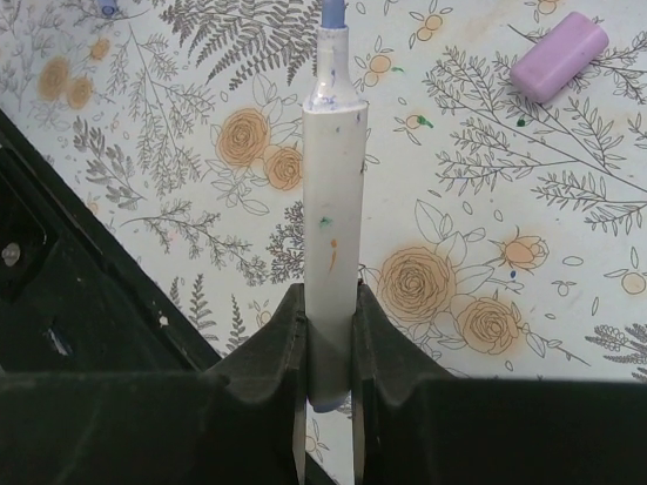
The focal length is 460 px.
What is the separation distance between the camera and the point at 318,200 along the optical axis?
0.10 m

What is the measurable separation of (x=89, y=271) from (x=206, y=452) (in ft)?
1.14

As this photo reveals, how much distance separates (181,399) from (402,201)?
221mm

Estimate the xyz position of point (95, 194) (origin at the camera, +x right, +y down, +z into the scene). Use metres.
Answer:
(-0.172, -0.036, 0.351)

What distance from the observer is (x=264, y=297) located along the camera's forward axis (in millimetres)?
274

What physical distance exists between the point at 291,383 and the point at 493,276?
17.0 cm

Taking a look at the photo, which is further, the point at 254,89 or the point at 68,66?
the point at 68,66

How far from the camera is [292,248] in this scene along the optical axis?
271 mm

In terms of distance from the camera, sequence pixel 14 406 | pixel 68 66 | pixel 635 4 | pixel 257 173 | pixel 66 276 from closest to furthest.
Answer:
pixel 14 406
pixel 635 4
pixel 257 173
pixel 66 276
pixel 68 66

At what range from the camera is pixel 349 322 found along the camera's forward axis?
11.5cm

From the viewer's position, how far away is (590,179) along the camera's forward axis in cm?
20.9

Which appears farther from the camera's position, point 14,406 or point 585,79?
point 585,79

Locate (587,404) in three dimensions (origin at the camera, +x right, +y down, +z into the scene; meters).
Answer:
(0.019, 0.012, 0.033)

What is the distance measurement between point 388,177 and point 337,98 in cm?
16.5

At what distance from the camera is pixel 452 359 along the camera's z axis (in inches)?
8.80

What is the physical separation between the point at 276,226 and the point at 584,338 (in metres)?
0.17

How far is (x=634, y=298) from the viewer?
7.66 inches

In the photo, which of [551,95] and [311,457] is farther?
[311,457]

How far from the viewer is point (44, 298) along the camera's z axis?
1.187 feet

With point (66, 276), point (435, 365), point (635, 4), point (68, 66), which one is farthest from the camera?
point (68, 66)

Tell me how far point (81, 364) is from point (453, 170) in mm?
287

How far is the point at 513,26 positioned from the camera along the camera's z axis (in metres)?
0.23

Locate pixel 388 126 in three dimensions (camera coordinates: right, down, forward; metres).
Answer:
(0.036, -0.065, 0.256)
